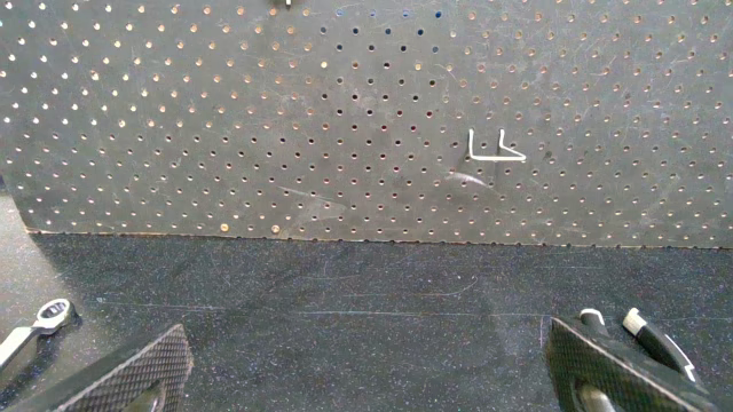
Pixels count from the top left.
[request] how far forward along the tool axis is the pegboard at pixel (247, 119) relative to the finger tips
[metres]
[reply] 0.248 m
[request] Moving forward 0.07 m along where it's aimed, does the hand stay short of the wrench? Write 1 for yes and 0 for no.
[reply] 1
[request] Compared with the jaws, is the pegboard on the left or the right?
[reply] left
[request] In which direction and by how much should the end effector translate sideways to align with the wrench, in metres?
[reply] 0.240 m to the left
